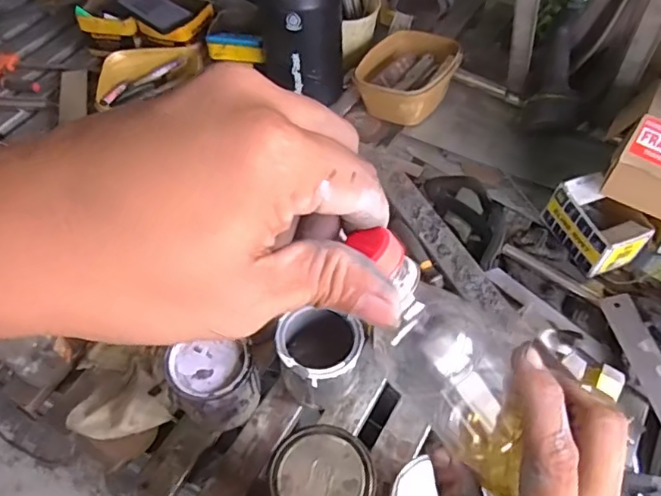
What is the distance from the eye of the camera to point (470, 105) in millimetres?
1030

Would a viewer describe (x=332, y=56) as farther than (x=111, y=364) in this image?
Yes

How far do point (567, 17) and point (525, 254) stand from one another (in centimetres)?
38.3

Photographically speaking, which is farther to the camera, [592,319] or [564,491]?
[592,319]

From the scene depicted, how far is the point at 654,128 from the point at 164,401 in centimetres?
69.7

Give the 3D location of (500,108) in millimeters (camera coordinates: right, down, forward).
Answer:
(308, -251, 1011)

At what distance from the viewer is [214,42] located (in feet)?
3.328

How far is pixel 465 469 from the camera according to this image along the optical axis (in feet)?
0.945

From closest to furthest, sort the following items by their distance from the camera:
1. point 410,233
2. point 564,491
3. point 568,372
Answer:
1. point 564,491
2. point 568,372
3. point 410,233

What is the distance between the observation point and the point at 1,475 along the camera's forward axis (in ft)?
5.052

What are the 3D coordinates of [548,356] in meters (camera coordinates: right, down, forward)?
(0.279, 0.139, 0.717)

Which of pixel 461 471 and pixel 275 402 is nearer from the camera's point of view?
pixel 461 471

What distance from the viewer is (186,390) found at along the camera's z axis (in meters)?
0.627

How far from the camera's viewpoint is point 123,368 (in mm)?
735

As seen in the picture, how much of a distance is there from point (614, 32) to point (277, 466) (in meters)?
0.847

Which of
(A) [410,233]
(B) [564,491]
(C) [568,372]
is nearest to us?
(B) [564,491]

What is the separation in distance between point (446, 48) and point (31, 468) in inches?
59.43

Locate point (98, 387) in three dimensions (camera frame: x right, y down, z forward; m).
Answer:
(-0.303, 0.182, 0.730)

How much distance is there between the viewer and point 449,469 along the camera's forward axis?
0.289m

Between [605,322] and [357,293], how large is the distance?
26.42 inches

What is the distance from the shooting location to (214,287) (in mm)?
176

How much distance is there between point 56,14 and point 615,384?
50.11 inches

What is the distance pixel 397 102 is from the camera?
961mm
